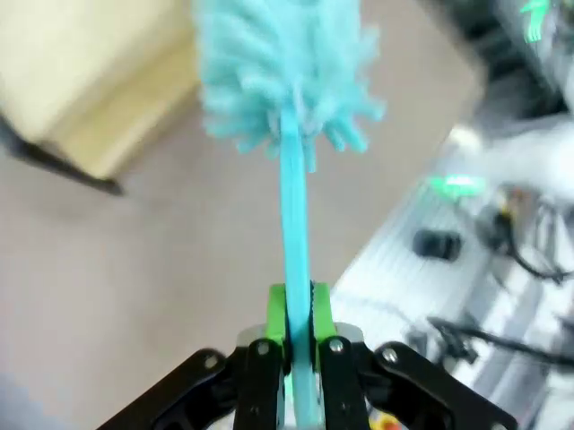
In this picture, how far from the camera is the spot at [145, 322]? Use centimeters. Maybe 45.7 centimeters.
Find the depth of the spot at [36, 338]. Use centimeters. That's 38.8 centimeters.
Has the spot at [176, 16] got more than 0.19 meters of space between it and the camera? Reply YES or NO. YES
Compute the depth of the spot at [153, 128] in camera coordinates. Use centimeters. Roughly 31.8 centimeters.
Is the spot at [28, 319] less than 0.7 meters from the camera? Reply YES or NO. YES
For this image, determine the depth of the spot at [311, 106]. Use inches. The camera is 5.0 inches from the spot at [311, 106].
